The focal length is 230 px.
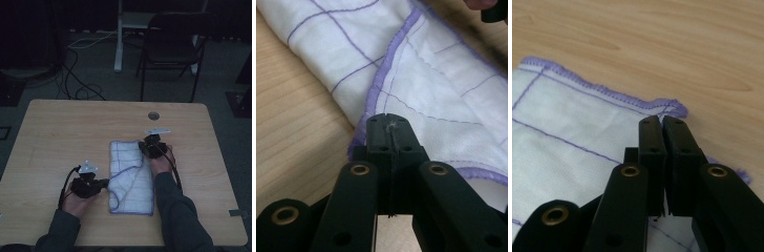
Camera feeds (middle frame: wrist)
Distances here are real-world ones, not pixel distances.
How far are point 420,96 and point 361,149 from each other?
0.079 m

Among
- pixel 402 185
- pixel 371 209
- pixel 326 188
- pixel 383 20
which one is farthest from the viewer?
pixel 383 20

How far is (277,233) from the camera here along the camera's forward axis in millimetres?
51

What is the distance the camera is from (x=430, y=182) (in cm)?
6.9

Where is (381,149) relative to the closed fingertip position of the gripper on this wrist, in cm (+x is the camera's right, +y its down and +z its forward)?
(-0.1, 0.1, -3.1)

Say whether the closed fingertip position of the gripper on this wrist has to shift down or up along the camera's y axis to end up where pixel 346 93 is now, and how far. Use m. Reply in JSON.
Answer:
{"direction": "up", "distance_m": 0.027}

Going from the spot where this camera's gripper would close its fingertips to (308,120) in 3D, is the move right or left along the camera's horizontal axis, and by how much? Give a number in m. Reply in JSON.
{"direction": "left", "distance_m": 0.043}

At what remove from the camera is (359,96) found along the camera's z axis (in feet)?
0.418

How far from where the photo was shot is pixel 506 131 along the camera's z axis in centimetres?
18.2

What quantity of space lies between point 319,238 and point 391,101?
9.6cm

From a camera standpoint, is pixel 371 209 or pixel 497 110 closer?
pixel 371 209

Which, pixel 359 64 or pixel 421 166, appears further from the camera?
pixel 359 64

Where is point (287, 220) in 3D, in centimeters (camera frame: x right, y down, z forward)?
(-2.4, 2.4, 5.5)

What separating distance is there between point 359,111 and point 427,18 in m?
0.147

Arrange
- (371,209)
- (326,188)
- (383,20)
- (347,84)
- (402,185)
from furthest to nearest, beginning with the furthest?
(383,20), (347,84), (326,188), (402,185), (371,209)

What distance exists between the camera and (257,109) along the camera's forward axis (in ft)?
0.400

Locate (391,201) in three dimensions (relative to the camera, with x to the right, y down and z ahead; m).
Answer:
(0.003, 0.027, 0.082)

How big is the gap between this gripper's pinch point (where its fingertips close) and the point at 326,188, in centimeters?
3.8

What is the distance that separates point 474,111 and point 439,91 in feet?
0.113

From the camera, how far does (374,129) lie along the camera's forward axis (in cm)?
9.5

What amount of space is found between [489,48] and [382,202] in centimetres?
21.5

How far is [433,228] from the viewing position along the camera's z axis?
0.069 m

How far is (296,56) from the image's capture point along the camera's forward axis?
14.8 cm

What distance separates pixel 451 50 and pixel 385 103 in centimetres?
11.3

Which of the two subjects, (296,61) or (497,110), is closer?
(296,61)

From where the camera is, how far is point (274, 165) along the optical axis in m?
0.112

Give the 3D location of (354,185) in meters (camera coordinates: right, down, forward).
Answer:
(-0.008, 0.017, 0.066)
